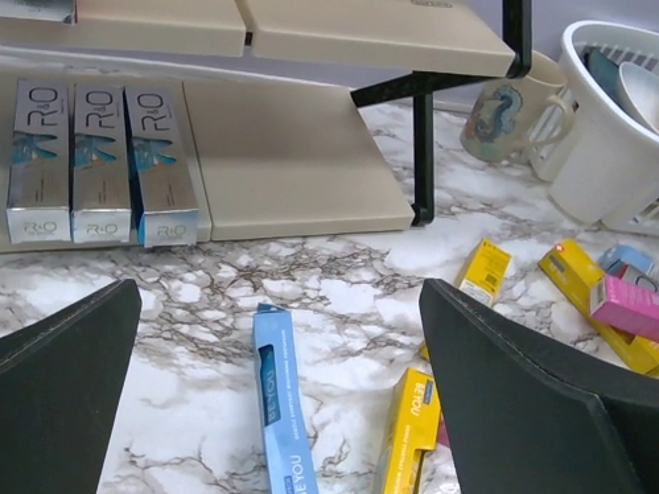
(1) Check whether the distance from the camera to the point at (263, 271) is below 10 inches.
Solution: No.
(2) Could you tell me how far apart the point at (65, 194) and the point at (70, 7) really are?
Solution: 7.0 inches.
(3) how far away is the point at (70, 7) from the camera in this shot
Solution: 11.2 inches.
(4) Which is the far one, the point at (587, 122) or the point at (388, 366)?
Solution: The point at (587, 122).
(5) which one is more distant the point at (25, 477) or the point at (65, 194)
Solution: The point at (65, 194).
